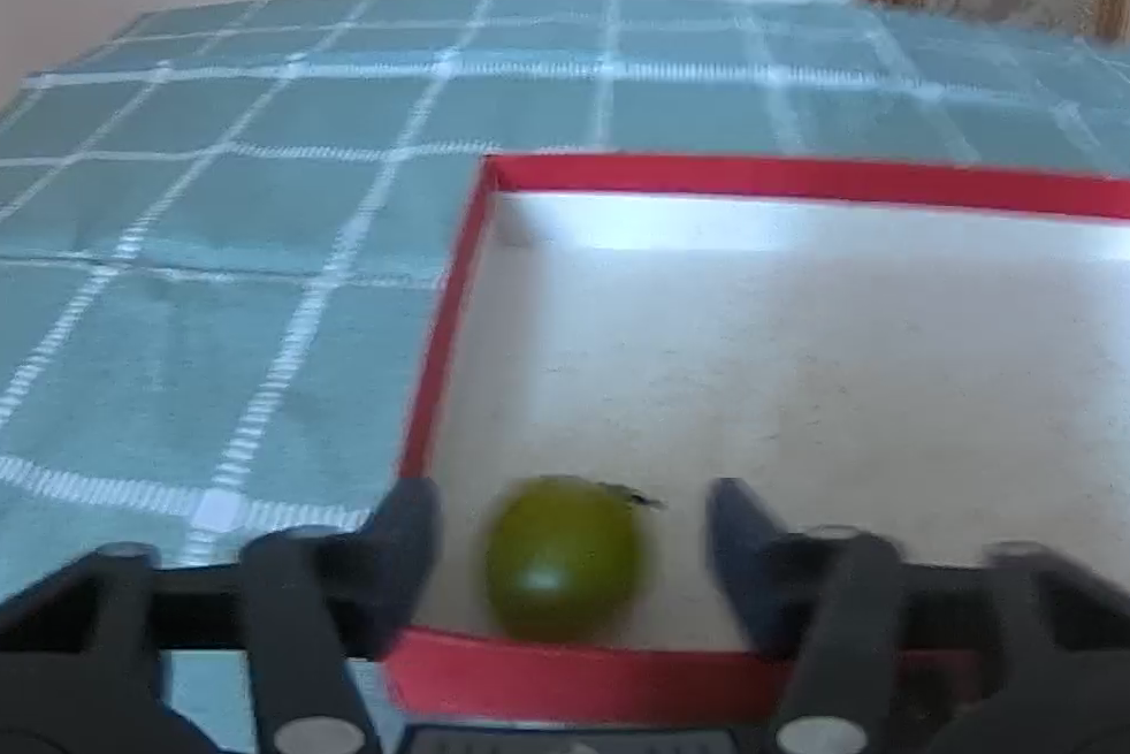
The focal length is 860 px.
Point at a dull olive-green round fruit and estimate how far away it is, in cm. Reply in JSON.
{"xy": [563, 556], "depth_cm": 15.9}
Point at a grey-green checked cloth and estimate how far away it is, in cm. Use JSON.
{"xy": [77, 363], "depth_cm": 24.7}
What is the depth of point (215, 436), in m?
0.22
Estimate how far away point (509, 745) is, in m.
0.06
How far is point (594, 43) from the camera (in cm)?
50.2
